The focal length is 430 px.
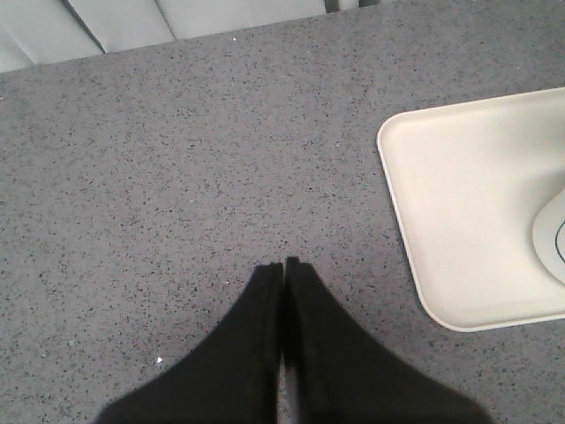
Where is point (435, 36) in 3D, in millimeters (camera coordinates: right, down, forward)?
(178, -182, 511)

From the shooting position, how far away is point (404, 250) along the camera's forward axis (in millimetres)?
398

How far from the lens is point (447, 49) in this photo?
0.50 m

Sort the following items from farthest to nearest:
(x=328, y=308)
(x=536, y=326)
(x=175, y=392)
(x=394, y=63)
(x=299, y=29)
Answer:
(x=299, y=29)
(x=394, y=63)
(x=536, y=326)
(x=328, y=308)
(x=175, y=392)

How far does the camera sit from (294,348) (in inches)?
3.57

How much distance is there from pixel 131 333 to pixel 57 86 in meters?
0.32

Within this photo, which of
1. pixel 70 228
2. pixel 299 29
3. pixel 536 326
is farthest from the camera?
pixel 299 29

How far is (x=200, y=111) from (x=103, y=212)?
15.2 centimetres

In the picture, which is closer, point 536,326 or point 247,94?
point 536,326

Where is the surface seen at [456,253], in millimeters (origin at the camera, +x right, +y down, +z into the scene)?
(156, 55, 391)

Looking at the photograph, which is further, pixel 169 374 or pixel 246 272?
pixel 246 272

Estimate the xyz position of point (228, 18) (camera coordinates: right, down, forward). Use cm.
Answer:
(-6.8, -21.4, 53.6)

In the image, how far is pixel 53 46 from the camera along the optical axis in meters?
0.52

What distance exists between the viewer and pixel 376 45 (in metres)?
0.51

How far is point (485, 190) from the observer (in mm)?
416

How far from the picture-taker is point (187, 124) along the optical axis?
0.49 metres

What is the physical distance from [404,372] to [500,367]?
13.32 inches

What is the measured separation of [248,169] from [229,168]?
0.069 feet

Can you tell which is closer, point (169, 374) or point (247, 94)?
point (169, 374)

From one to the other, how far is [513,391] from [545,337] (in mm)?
52

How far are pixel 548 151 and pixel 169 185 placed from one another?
381 millimetres

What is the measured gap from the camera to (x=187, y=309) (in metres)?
0.39

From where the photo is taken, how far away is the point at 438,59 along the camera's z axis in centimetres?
49.5
